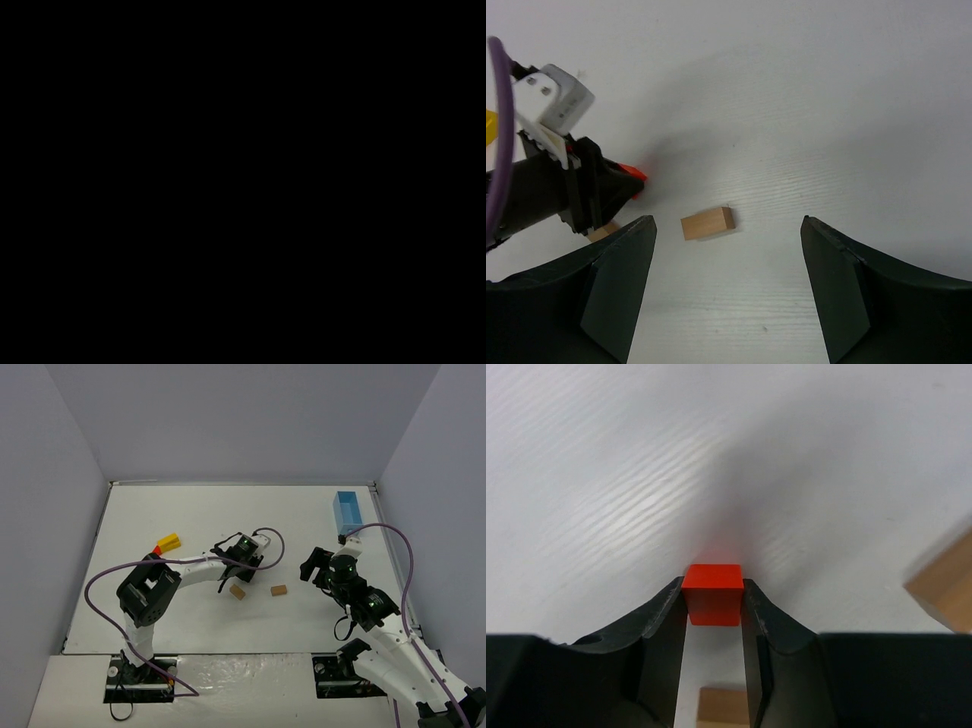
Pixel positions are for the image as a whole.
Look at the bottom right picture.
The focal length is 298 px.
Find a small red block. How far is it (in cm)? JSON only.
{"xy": [712, 593], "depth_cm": 12.5}
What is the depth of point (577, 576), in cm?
14.9
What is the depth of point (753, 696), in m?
0.06
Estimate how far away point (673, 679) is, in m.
0.09
